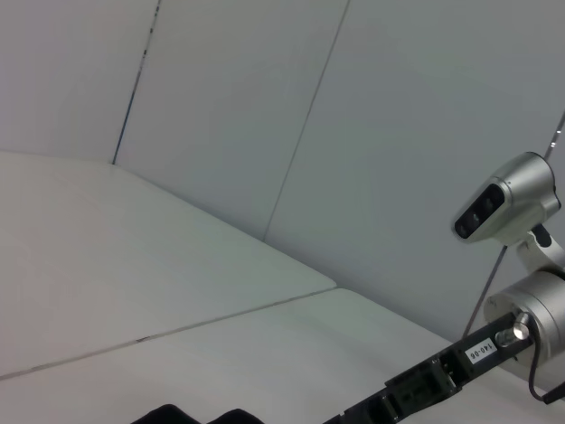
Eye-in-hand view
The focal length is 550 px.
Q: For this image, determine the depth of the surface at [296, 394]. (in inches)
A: Approximately 20.6 in.
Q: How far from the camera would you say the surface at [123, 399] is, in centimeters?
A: The depth is 42.1 cm.
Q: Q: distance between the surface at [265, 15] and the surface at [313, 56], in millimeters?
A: Straight line: 128 mm.
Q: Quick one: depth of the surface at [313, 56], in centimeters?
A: The camera is 97.8 cm from the surface at [313, 56].
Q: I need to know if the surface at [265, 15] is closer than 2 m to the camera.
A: yes
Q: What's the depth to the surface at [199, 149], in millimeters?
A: Somewhere near 1094 mm.
